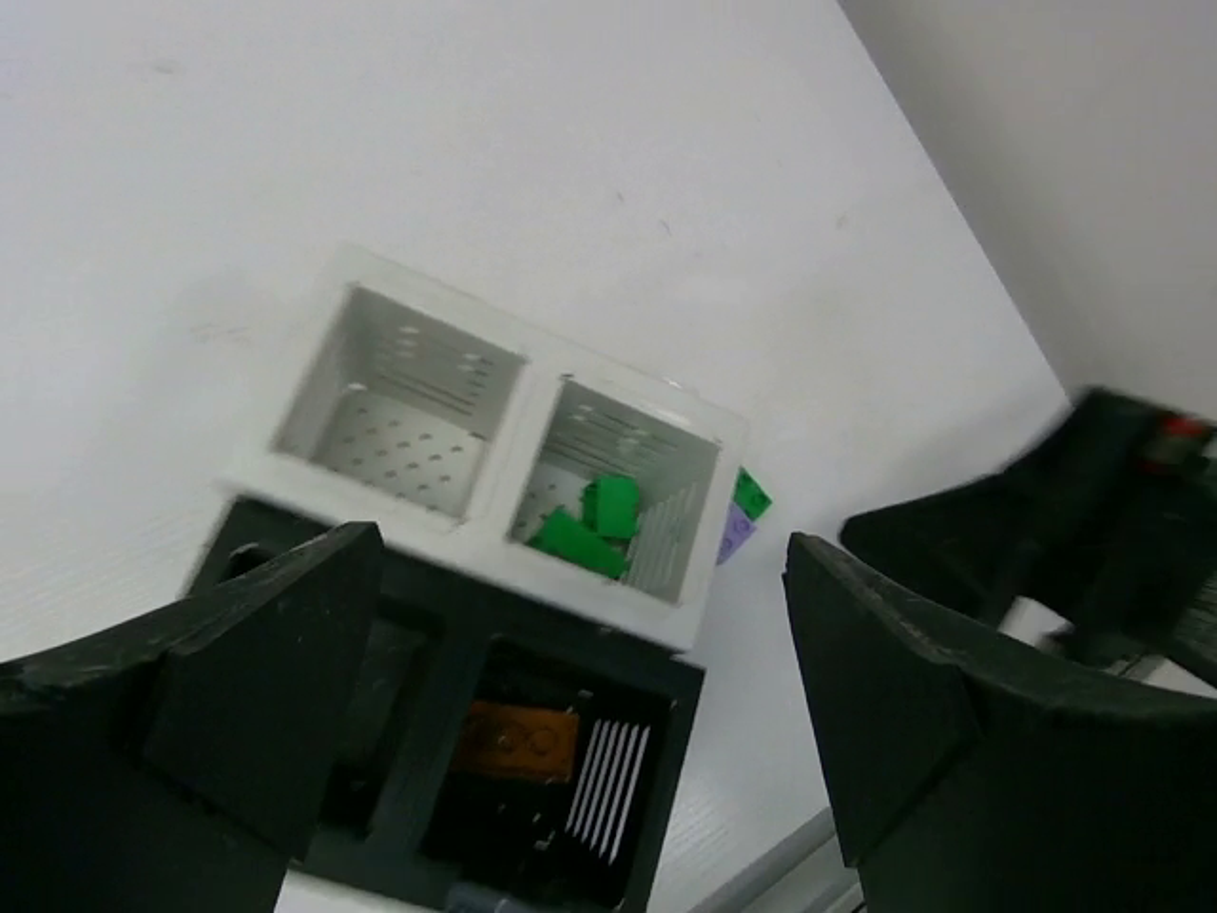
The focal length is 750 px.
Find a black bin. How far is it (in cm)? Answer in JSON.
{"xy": [672, 708], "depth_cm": 28.3}
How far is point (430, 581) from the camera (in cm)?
26.9
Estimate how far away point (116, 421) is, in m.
0.37
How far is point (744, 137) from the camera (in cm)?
55.1
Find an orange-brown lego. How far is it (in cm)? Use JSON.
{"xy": [518, 738], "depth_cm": 35.1}
